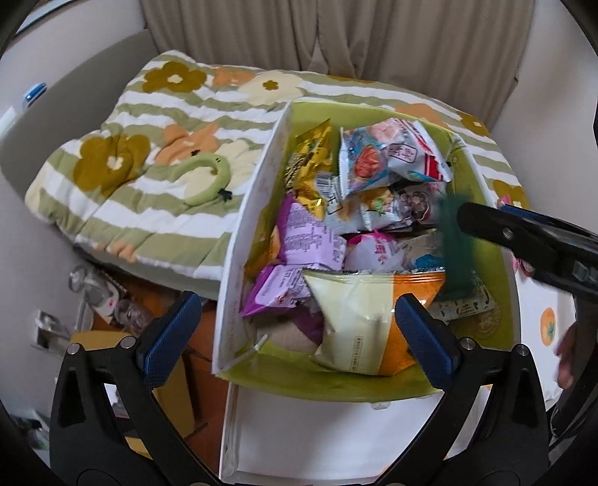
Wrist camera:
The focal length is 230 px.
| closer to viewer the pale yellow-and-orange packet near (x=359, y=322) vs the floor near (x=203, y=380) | The pale yellow-and-orange packet |
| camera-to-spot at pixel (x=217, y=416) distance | 0.69m |
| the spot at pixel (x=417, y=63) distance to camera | 0.89m |
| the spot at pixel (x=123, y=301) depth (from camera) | 0.80m |
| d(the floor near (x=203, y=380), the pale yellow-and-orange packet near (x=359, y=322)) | 0.95m |
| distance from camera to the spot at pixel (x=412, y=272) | 0.15m |
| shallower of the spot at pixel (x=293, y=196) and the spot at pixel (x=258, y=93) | The spot at pixel (x=293, y=196) |
